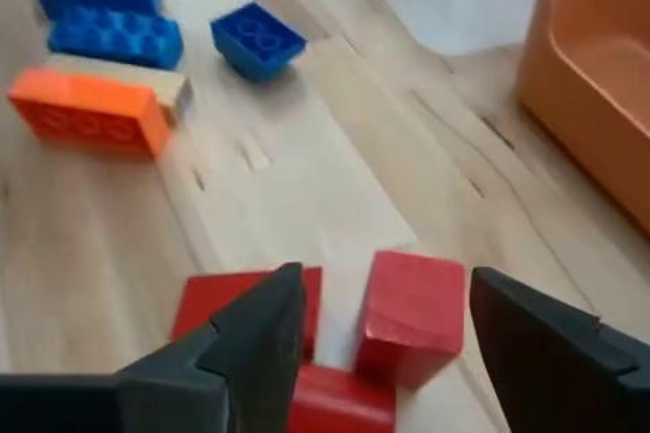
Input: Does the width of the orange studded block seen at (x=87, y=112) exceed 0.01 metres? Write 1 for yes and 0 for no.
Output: 1
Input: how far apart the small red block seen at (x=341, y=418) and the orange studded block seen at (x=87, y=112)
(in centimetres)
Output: roughly 18 centimetres
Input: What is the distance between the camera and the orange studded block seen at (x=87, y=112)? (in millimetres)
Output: I'd say 211 millimetres.
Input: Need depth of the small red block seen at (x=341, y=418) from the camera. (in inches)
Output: The depth is 6 inches.
